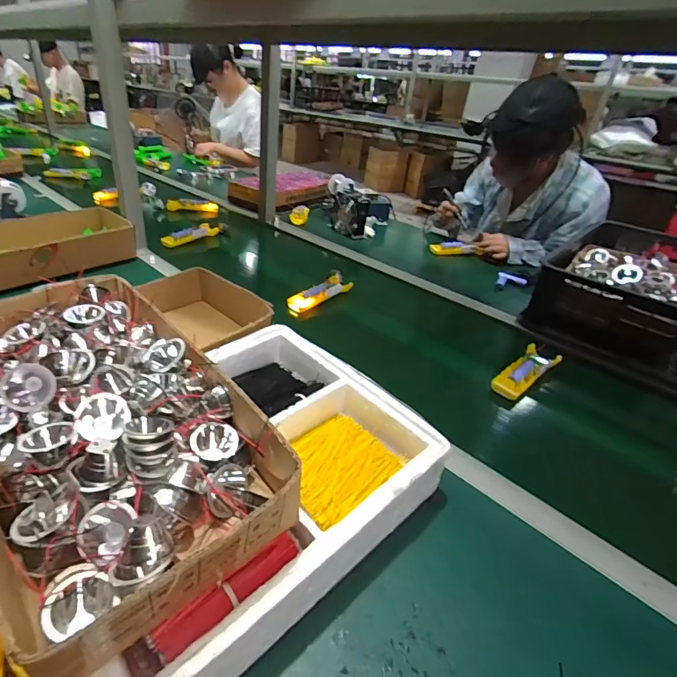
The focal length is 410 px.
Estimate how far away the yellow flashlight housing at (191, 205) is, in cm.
139.7
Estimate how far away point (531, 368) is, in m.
0.71
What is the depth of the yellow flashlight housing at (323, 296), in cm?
91.9
